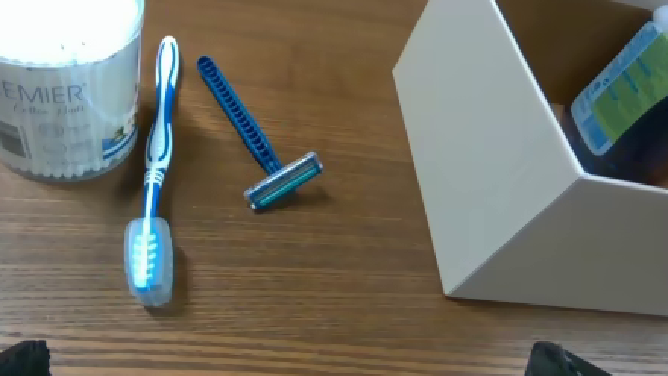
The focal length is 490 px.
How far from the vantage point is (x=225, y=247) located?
0.24 meters

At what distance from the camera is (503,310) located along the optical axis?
27.2 centimetres

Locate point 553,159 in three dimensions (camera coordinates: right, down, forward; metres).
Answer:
(0.085, -0.011, 0.199)

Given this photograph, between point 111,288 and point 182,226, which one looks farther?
point 182,226

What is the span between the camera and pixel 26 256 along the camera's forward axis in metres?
0.21

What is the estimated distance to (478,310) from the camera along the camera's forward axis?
0.876ft

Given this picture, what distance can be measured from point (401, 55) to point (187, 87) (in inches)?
6.95

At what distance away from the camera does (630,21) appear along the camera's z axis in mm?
350

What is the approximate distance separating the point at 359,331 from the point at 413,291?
0.04 meters

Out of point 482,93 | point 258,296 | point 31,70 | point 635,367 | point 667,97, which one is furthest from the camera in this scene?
point 667,97

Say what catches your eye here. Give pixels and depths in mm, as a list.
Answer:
- blue razor (257, 146): 279 mm

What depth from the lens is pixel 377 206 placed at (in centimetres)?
28.9

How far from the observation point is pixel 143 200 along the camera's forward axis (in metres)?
0.24

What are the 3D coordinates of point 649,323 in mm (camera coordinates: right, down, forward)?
(182, 79, 300)

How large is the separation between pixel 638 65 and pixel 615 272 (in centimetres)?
15.9

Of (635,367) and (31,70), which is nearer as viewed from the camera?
(31,70)

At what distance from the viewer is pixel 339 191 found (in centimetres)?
28.7

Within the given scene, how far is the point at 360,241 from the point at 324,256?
0.080 feet
